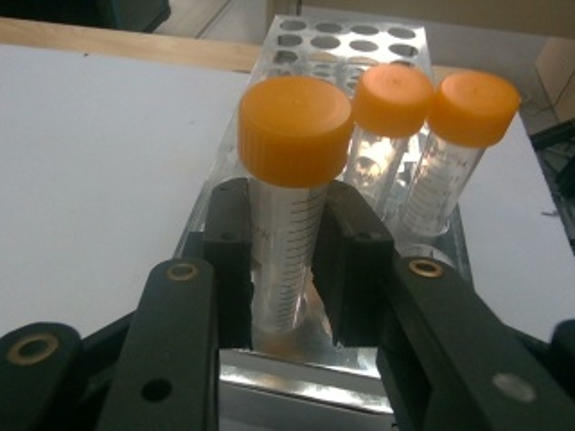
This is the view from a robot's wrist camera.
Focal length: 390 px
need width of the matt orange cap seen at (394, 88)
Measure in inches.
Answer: around 0.8 inches
